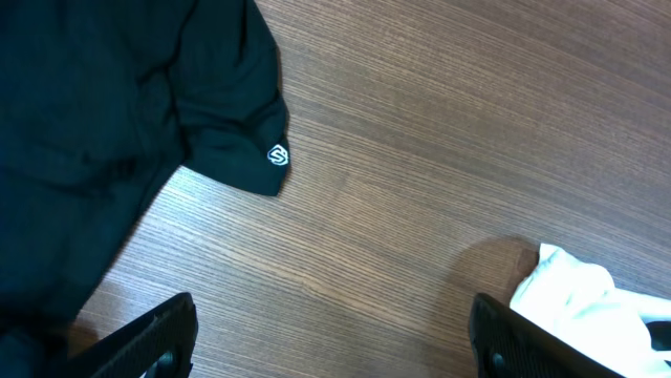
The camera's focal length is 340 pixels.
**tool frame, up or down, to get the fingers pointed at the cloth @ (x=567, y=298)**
down

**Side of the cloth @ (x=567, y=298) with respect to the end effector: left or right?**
right

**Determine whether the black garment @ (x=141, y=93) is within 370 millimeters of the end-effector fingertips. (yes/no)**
yes

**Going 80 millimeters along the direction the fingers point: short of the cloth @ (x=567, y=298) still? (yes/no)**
yes

